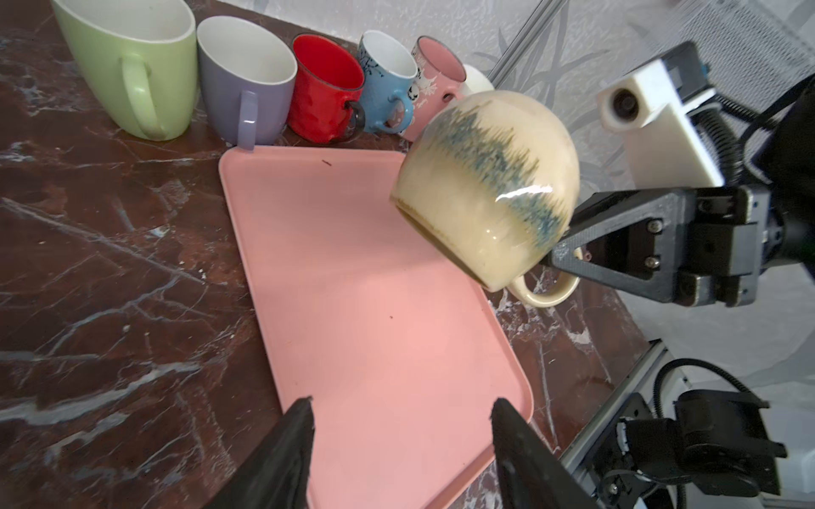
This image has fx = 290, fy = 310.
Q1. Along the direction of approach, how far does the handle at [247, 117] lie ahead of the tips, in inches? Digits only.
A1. 9.0

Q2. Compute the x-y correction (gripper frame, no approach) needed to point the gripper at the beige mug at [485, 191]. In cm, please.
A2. right: 4.0, then up: 5.1

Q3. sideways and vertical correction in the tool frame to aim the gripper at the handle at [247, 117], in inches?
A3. left: 5.6, then up: 2.9

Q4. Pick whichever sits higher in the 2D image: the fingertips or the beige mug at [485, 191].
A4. the beige mug at [485, 191]

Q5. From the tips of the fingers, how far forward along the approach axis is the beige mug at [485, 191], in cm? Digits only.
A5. 7.3

